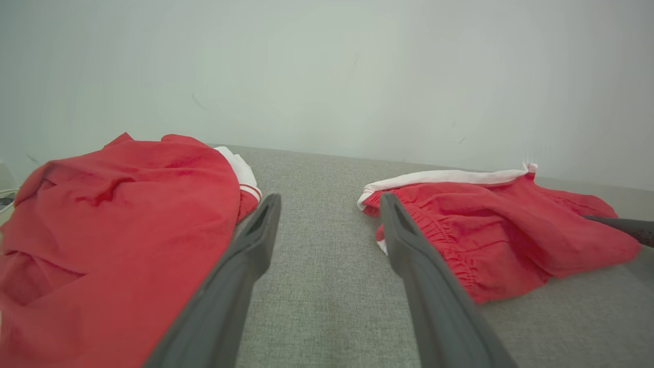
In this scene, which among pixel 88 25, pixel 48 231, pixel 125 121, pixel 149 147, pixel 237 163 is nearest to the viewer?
pixel 48 231

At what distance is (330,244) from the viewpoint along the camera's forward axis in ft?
0.680

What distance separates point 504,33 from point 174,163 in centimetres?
56.4

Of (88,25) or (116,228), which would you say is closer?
(116,228)

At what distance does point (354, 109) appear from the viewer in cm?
50.8

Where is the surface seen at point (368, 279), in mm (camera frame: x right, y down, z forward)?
(32, 75, 182)

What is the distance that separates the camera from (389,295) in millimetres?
173

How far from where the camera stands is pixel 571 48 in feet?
1.458

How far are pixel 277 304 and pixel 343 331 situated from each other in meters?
0.045

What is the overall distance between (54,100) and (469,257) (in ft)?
2.571

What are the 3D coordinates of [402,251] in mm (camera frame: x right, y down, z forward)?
(24, 23, 78)

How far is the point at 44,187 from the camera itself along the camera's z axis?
177 mm

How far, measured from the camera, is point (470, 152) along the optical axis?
1.801 feet

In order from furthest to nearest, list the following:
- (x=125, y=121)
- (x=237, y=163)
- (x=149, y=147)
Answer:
1. (x=125, y=121)
2. (x=237, y=163)
3. (x=149, y=147)

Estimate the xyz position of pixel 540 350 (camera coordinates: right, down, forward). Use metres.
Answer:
(0.136, 0.110, 0.148)

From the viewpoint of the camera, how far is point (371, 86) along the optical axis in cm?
48.7

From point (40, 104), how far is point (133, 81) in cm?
23.6

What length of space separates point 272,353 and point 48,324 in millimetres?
113

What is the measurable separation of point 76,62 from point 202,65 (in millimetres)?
254

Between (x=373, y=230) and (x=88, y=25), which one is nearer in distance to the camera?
(x=373, y=230)

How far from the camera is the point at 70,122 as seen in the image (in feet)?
1.749

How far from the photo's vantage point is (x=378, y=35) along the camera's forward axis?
445mm

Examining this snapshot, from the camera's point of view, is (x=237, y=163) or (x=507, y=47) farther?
(x=507, y=47)
